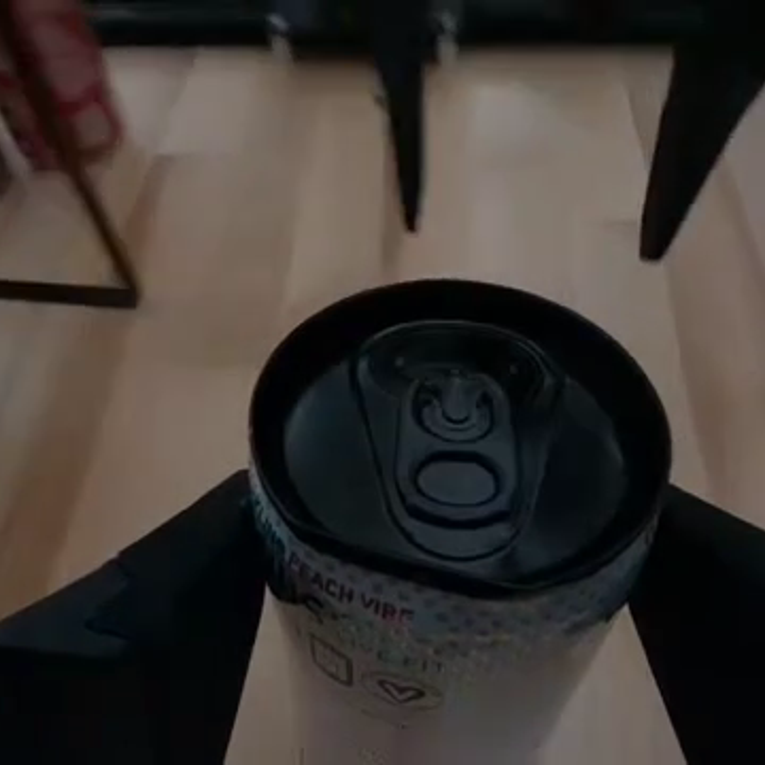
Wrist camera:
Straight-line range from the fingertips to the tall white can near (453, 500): 2.8 centimetres.
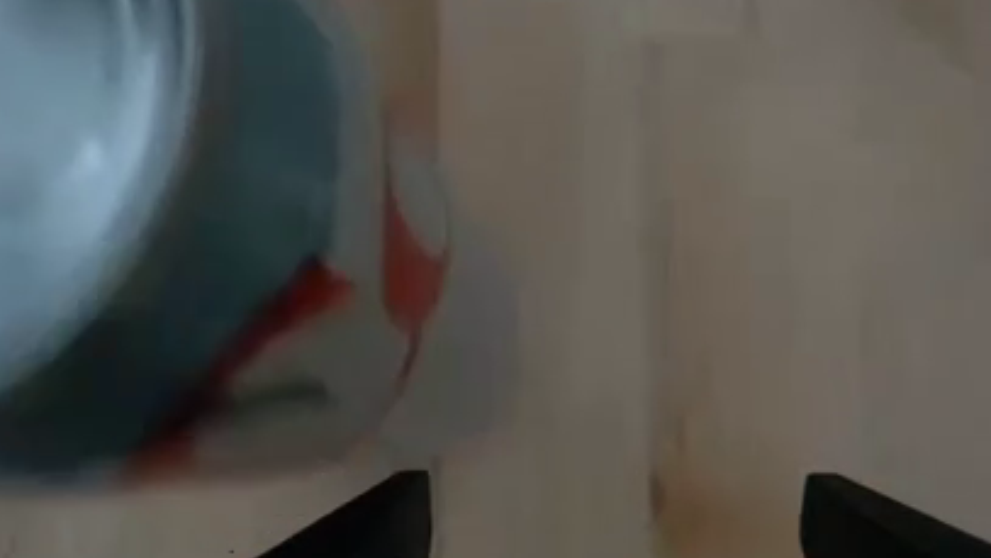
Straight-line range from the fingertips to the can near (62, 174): 7.7 centimetres.
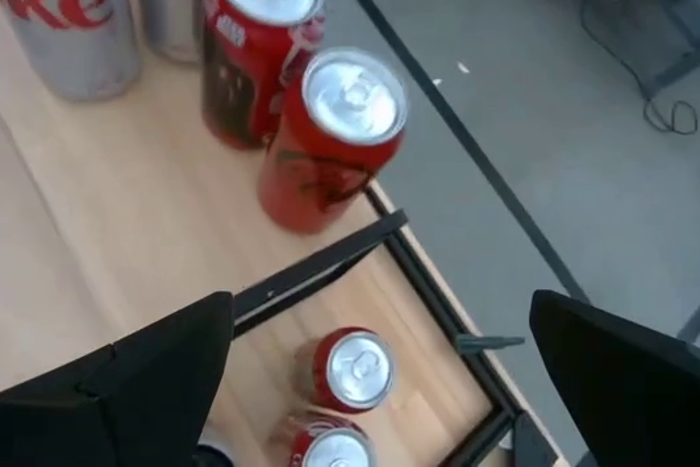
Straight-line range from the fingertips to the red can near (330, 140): 11.5 centimetres.
